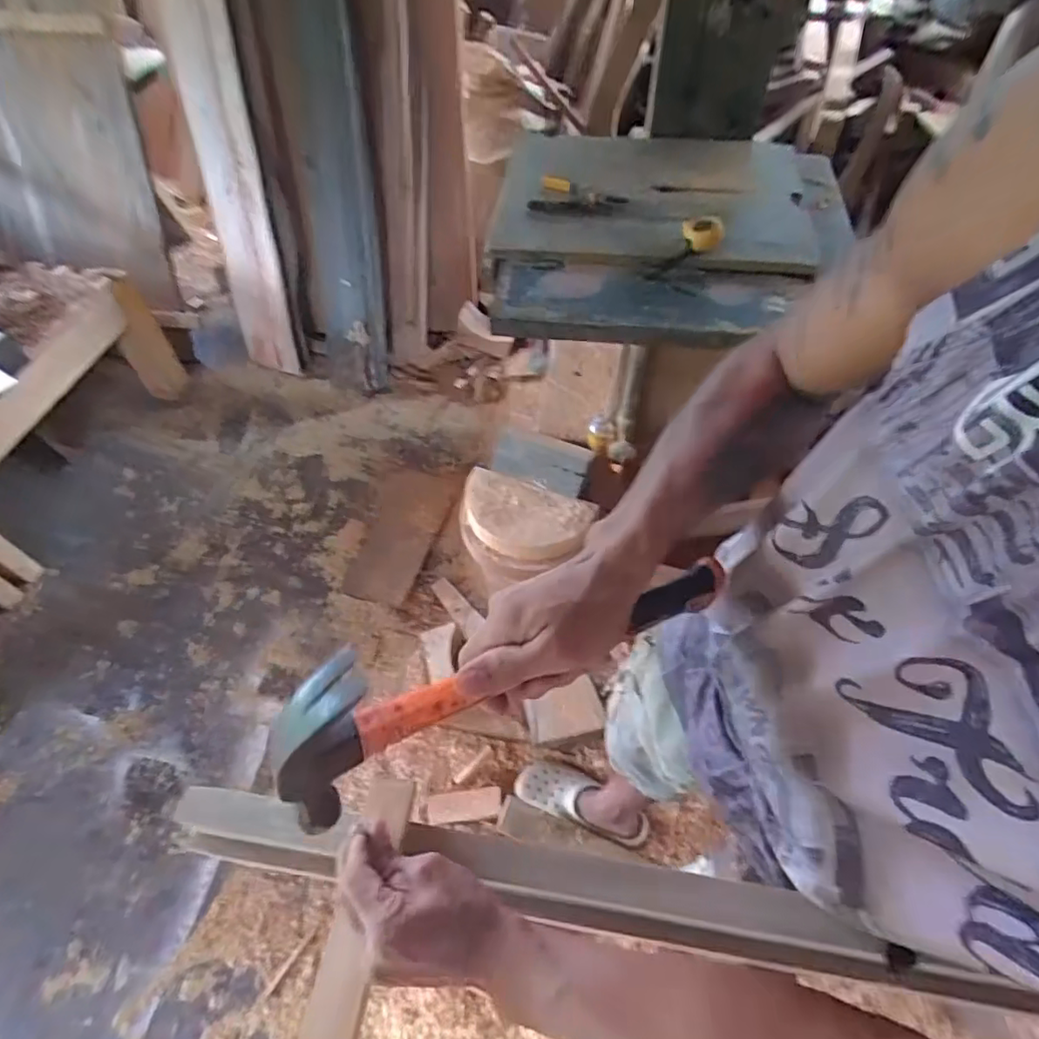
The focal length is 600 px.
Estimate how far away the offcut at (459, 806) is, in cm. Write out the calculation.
Opposite edges: (425, 811), (502, 801)
Actual span ≈ 16.7 cm
Span in pixels = √((502 - 425)² + (811 - 801)²) = 78 px
Distance from the camera = focal length × actual span / span in pixels = 600 × 16.7 / 78 = 128.5 cm
